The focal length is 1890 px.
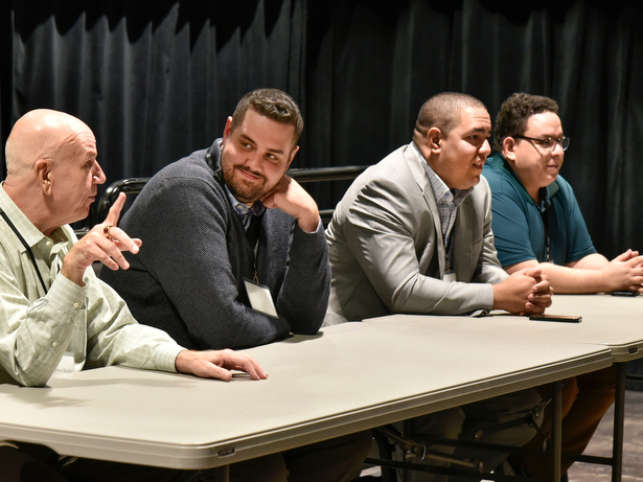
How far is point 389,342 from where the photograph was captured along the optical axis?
14.9ft

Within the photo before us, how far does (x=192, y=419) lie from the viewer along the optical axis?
3.14 m

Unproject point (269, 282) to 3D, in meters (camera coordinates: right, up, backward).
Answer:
(-0.13, -0.11, -4.85)

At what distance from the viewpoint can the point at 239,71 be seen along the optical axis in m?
10.5

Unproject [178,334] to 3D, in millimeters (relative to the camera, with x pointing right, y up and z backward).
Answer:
(-339, -220, -4464)

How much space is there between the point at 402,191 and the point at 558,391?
1179 mm

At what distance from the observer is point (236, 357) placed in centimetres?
381

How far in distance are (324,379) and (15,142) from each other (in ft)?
2.60

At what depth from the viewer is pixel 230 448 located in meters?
2.93

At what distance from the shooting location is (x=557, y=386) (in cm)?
446

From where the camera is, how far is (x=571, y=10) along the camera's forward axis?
34.3 feet

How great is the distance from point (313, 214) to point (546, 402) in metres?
0.99

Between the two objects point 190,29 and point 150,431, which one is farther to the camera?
point 190,29

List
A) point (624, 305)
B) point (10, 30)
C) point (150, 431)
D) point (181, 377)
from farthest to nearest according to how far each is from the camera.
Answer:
point (10, 30), point (624, 305), point (181, 377), point (150, 431)

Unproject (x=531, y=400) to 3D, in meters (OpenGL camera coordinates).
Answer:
(0.60, -0.46, -5.41)

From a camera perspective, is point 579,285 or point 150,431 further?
point 579,285

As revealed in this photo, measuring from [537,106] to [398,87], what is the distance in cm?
463

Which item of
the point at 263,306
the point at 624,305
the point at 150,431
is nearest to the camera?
the point at 150,431

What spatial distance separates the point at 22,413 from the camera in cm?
316

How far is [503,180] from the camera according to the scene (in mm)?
6541

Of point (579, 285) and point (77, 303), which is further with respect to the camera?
point (579, 285)

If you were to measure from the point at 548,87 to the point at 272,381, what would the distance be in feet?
23.4

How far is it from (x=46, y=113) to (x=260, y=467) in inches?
33.5
